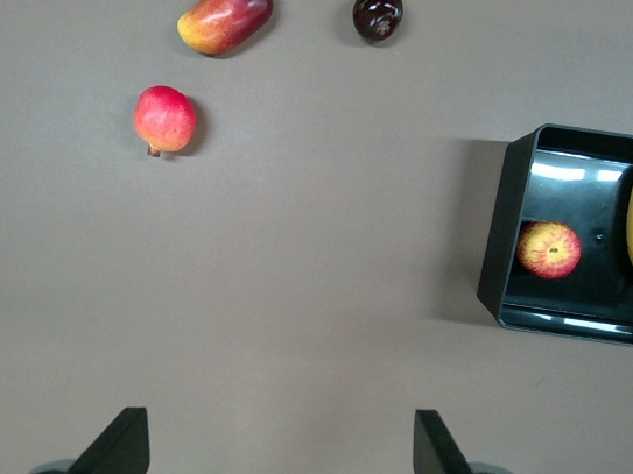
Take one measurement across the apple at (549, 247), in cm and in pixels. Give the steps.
Actual span ≈ 7.2 cm
Edge pixels: (549, 221), (549, 278)
Span in pixels = 278 - 221 = 57 px
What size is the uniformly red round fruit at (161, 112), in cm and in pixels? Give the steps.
Actual span ≈ 7.8 cm
Edge pixels: (149, 87), (179, 148)
Span in pixels = √((179 - 149)² + (148 - 87)²) = 68 px
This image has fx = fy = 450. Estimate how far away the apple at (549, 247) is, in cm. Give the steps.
Depth = focal length · actual span / span in pixels = 450 · 7.2 / 57 = 56.8 cm
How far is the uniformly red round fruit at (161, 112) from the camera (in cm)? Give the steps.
Depth = focal length · actual span / span in pixels = 450 · 7.8 / 68 = 51.6 cm
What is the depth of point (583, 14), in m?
0.574
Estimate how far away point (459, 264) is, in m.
0.632
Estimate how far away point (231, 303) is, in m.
0.650
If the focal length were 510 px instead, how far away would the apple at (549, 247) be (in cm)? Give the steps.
Depth = focal length · actual span / span in pixels = 510 · 7.2 / 57 = 64.4 cm
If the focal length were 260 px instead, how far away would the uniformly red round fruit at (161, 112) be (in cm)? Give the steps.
Depth = focal length · actual span / span in pixels = 260 · 7.8 / 68 = 29.8 cm
